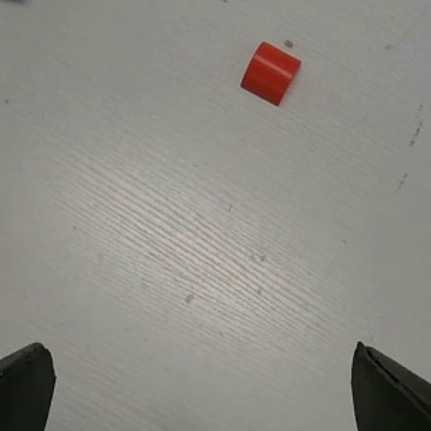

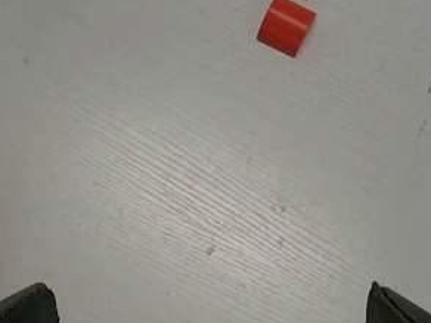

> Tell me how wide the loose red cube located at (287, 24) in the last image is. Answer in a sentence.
I'd estimate 3.2 cm.
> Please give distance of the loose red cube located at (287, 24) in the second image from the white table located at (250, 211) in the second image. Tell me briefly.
Just about 13.2 cm.
